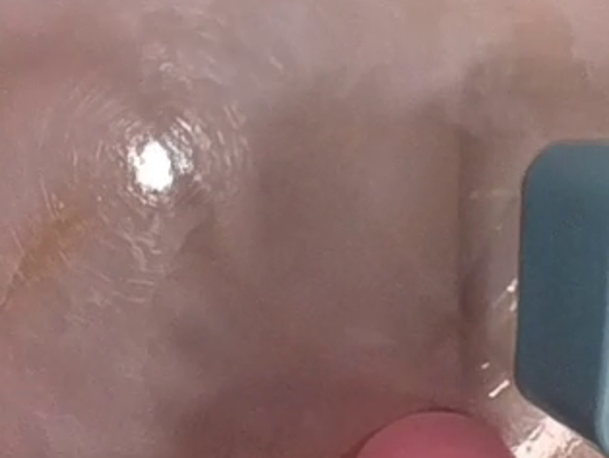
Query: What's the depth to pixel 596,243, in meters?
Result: Approximately 0.087 meters
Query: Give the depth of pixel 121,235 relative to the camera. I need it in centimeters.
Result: Approximately 11.0 centimeters
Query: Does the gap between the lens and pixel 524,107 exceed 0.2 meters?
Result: No
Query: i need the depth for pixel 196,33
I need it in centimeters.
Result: Approximately 10.8 centimeters
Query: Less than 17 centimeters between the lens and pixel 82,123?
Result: Yes
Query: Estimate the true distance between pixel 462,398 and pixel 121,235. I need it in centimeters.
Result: Approximately 6.4 centimeters
